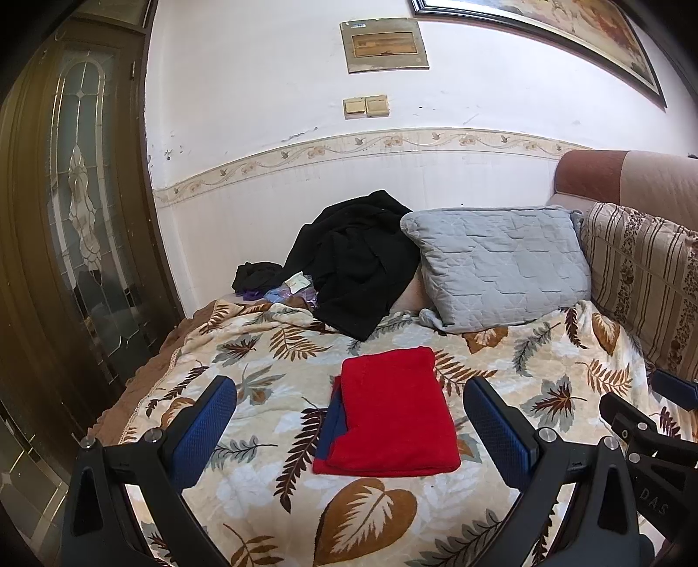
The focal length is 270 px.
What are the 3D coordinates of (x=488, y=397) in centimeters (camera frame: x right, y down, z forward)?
(5.5, 3.7, 8.9)

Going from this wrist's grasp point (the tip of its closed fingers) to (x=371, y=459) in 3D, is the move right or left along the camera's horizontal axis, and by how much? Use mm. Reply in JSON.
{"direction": "right", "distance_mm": 32}

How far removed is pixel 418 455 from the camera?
31.5 cm

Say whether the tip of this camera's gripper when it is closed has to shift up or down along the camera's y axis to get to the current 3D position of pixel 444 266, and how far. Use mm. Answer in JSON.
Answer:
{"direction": "up", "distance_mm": 123}

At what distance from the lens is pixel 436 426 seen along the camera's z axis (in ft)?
1.161

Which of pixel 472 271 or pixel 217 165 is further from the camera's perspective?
pixel 217 165

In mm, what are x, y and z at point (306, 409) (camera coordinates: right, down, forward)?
(-77, 201, 466)

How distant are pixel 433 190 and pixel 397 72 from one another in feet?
1.715

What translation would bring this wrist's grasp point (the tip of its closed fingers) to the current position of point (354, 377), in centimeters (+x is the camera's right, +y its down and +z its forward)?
(1.1, 9.7, 32.3)

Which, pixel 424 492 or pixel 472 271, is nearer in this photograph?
pixel 424 492

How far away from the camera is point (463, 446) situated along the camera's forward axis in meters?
0.353

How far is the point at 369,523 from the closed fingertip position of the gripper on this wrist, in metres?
0.283

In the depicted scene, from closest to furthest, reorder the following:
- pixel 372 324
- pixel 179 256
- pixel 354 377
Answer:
pixel 354 377, pixel 372 324, pixel 179 256

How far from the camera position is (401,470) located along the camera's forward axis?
0.319 meters

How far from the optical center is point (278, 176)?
3.236 feet

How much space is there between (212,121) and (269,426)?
1.220m

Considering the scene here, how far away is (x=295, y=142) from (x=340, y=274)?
609 millimetres

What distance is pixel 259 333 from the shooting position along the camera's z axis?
2.381ft

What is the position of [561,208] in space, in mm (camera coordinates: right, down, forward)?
(739, -322, 669)

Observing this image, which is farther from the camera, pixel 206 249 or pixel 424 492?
pixel 206 249

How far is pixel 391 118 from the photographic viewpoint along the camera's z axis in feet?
2.780

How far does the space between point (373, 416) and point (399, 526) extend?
177mm

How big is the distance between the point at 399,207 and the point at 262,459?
836 millimetres

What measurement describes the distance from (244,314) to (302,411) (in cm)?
47.8

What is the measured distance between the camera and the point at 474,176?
2.936 ft

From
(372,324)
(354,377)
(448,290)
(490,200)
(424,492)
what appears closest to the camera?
(424,492)

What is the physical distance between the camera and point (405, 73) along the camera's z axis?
0.753 m
